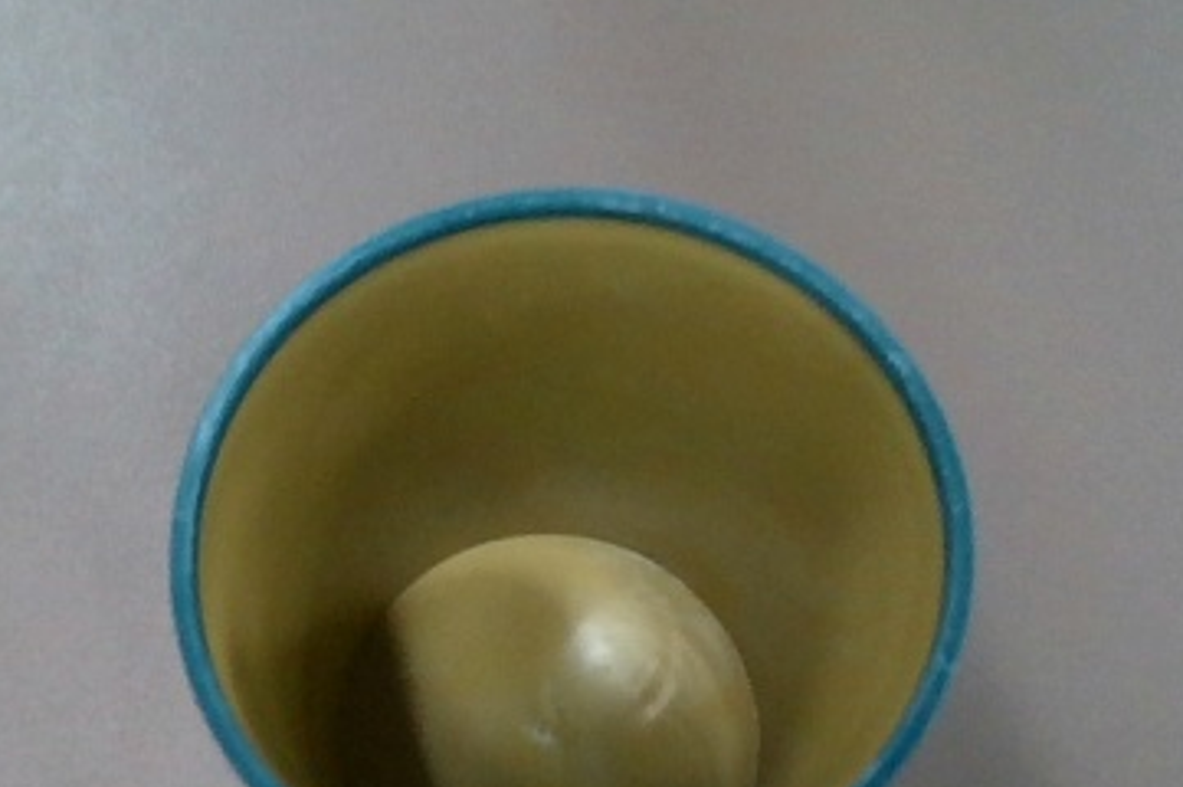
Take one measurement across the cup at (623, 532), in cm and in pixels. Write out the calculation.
Physical span ≈ 8.2 cm
Opposite edges: (219, 744), (919, 377)
Span in the image = √((919 − 219)² + (744 − 377)²) = 790 px
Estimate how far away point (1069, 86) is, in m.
0.270
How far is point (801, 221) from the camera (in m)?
0.260
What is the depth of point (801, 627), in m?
0.188
